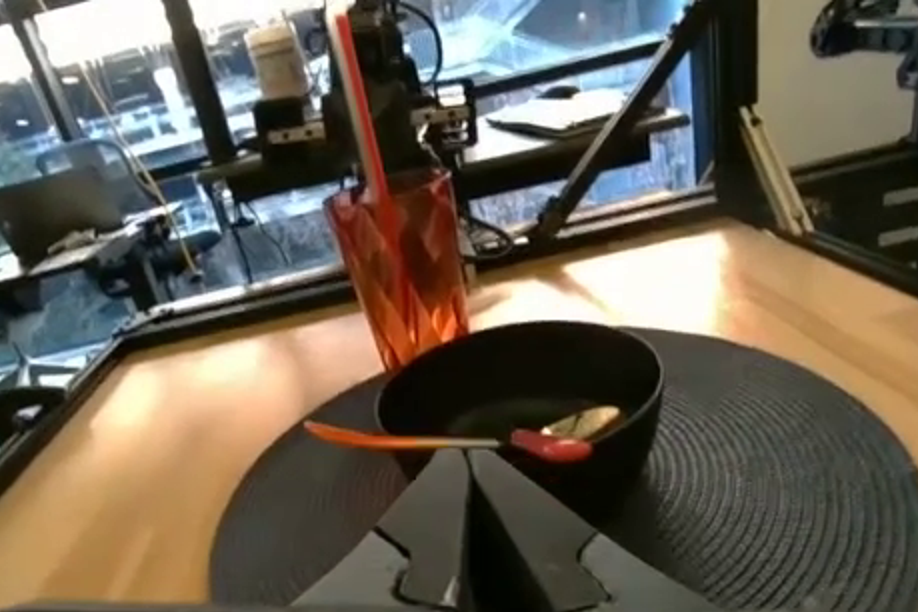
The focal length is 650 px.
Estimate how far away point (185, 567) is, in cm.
37.4
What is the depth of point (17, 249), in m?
2.254
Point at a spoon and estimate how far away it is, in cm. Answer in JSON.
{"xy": [557, 443], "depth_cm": 30.2}
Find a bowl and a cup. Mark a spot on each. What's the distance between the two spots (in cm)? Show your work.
Bowl: pixel (517, 377), depth ≈ 44.2 cm
Cup: pixel (407, 271), depth ≈ 43.8 cm
Gap in the image plane ≈ 10.4 cm
Depth gap = 44.2 - 43.8 = 0.4 cm
Distance = sqrt(gap in the image plane^2 + depth gap^2) = sqrt(10.4^2 + 0.4^2) = 10.4 cm
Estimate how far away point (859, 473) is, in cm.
31.6
